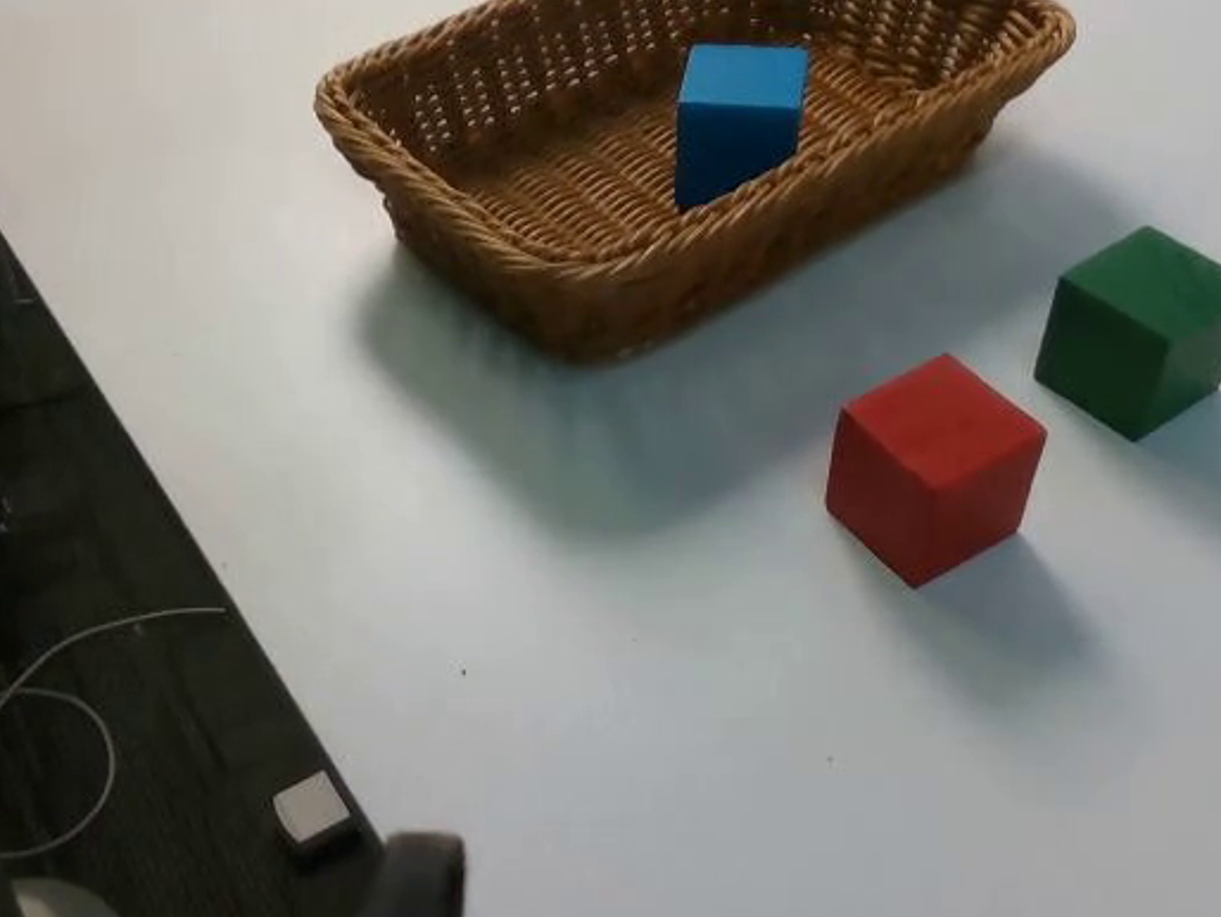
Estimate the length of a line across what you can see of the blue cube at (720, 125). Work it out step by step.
Actual size: about 5.0 cm
Endpoints: (675, 124), (798, 129)
Size in the image = sqrt((798 - 675)^2 + (129 - 124)^2) = 123 px
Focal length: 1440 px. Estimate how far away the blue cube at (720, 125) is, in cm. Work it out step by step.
Distance from the camera = focal length * actual size / size in the image = 1440 * 5.0 / 123 = 58.5 cm
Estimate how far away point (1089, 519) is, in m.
0.515
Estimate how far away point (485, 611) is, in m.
0.500
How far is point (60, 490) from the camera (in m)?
1.593
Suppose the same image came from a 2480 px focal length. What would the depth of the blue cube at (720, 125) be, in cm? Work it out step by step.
Distance from the camera = focal length * actual size / size in the image = 2480 * 5.0 / 123 = 100.8 cm
